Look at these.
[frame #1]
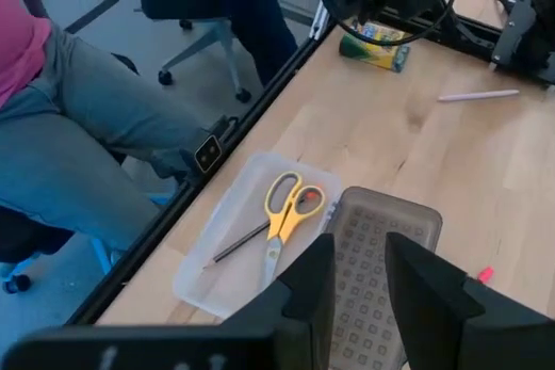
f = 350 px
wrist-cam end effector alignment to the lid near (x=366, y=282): 1.4 in right; 7.9 in down.
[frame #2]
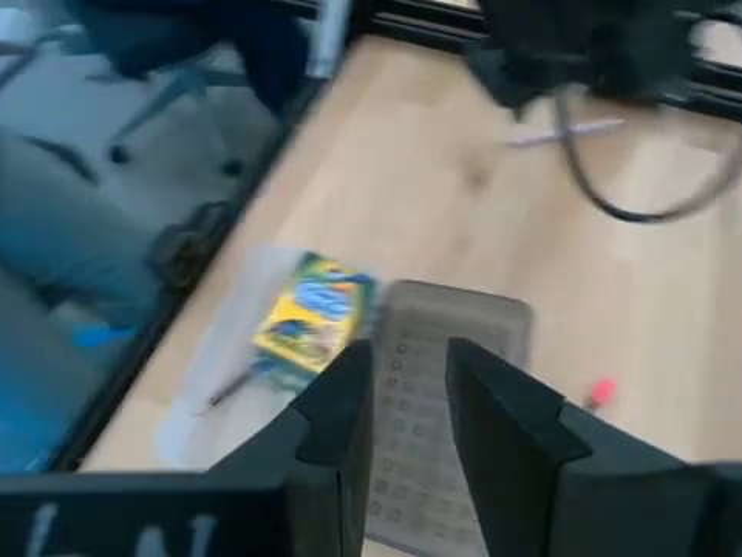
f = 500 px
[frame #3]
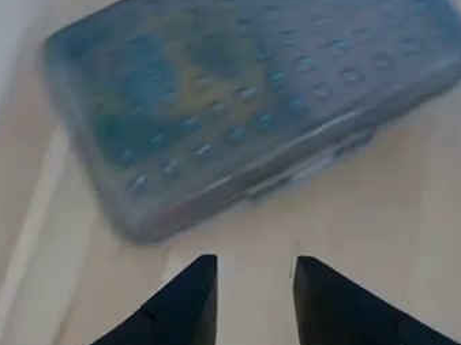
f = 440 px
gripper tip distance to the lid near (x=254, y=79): 5.3 in.
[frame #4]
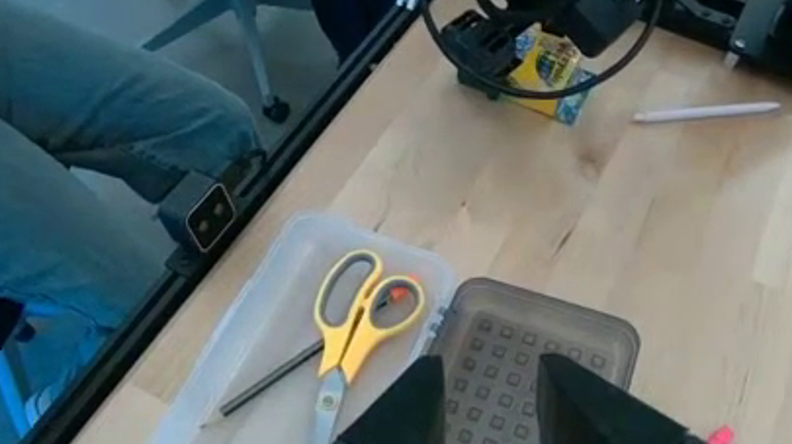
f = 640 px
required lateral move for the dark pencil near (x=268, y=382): Left.
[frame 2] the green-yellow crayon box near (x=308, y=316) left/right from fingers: 2.4 in left.
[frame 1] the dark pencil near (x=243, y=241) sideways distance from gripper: 4.9 in left.
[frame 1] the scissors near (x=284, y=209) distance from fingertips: 14.3 in.
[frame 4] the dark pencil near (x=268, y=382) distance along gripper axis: 11.8 in.
